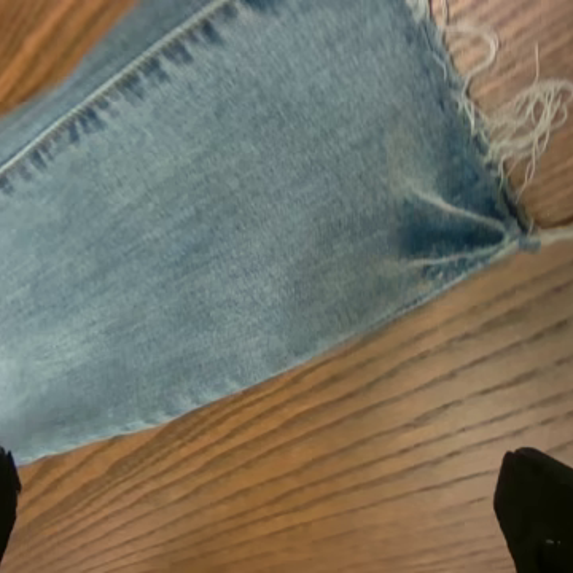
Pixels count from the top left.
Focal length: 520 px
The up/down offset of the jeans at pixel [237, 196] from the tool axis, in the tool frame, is 2 cm up.
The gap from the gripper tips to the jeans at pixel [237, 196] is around 12 cm.
